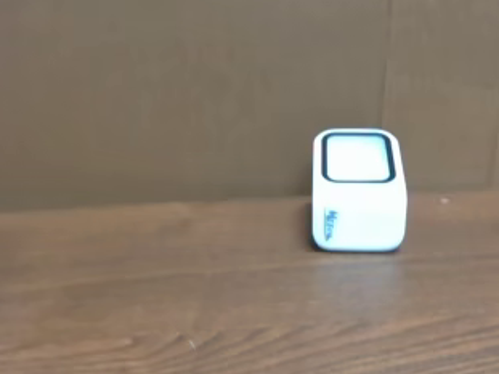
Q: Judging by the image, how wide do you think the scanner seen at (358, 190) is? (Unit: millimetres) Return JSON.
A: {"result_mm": 90}
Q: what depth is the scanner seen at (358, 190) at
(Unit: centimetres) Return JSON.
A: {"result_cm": 49.6}
